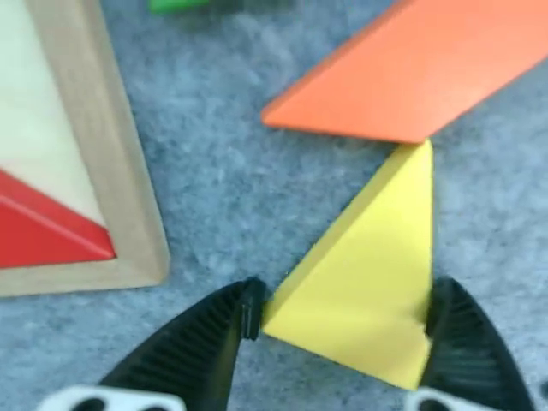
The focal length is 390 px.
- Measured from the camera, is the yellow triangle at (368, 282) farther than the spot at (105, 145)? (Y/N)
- Y
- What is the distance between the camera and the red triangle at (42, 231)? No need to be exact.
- The camera is 3 inches from the red triangle at (42, 231).
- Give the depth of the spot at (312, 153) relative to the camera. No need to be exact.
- I'd say 4 inches.
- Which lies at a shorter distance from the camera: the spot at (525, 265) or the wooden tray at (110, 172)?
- The wooden tray at (110, 172).
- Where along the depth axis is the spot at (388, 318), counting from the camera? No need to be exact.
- Somewhere near 4 inches.
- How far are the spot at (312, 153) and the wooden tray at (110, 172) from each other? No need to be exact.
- Around 2 inches, point to point.
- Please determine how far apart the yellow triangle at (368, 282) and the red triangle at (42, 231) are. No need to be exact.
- 3 inches
